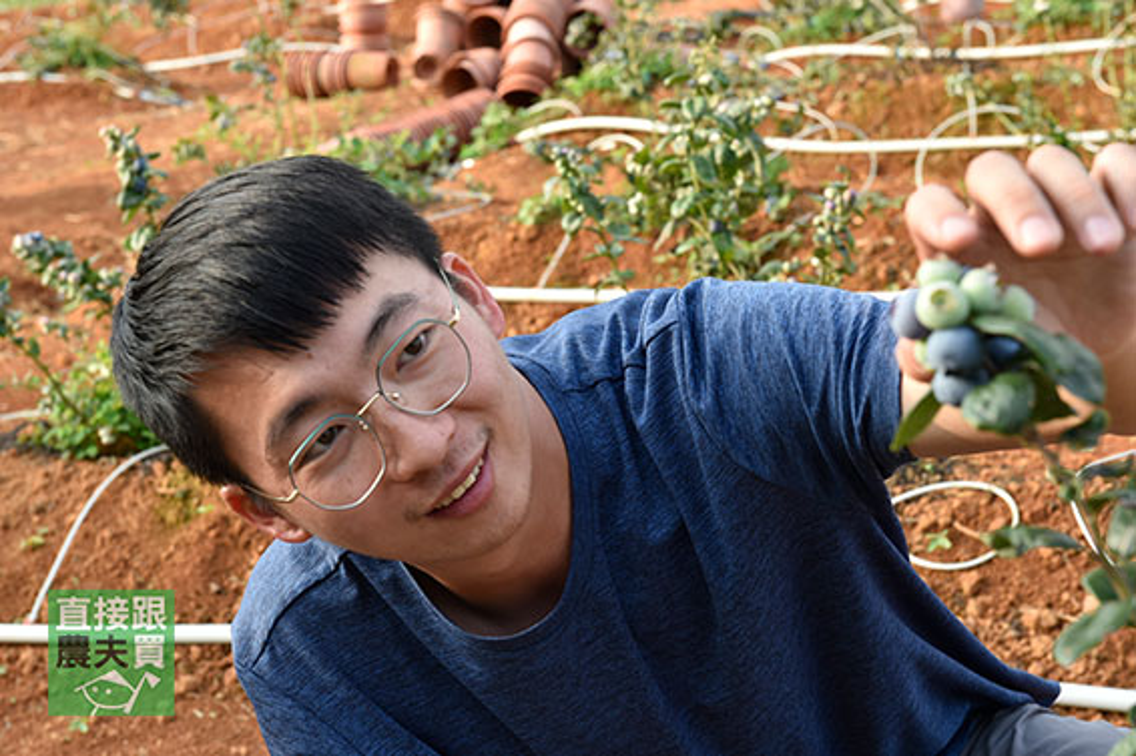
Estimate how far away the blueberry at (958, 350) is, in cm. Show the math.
Edges: (925, 351), (984, 351)
Physical size ≈ 3.2 cm
Apparent size = 984 - 925 = 59 px
Focal length ≈ 1170 px
Depth = focal length * physical size / apparent size = 1170 * 3.2 / 59 = 63.5 cm
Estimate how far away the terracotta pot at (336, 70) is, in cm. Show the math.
Edges: (331, 51), (331, 95)
Physical size ≈ 25.8 cm
Apparent size = 95 - 51 = 44 px
Depth = focal length * physical size / apparent size = 1170 * 25.8 / 44 = 686.0 cm
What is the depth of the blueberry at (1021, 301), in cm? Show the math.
Edges: (1018, 285), (1018, 320)
Physical size ≈ 1.9 cm
Apparent size = 320 - 285 = 35 px
Depth = focal length * physical size / apparent size = 1170 * 1.9 / 35 = 63.5 cm
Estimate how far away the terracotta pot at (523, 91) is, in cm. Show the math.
Edges: (496, 86), (550, 86)
Physical size ≈ 26.0 cm
Apparent size = 550 - 496 = 54 px
Depth = focal length * physical size / apparent size = 1170 * 26.0 / 54 = 563.3 cm
